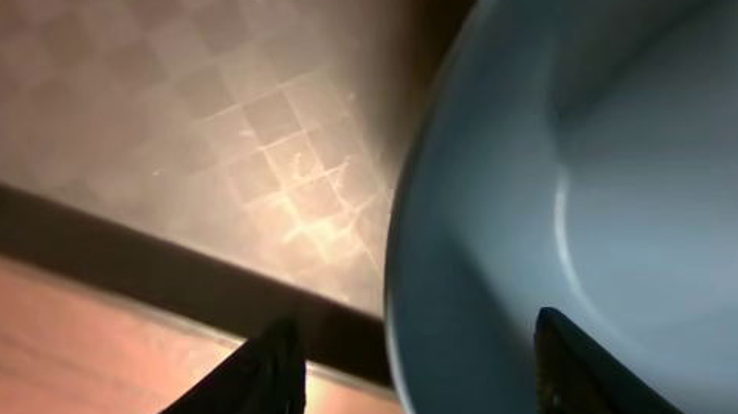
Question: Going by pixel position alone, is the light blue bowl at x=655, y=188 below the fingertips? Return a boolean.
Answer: False.

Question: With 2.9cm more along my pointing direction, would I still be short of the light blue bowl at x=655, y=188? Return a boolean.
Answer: True

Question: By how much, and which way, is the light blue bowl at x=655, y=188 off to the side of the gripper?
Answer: Right 6.8cm.

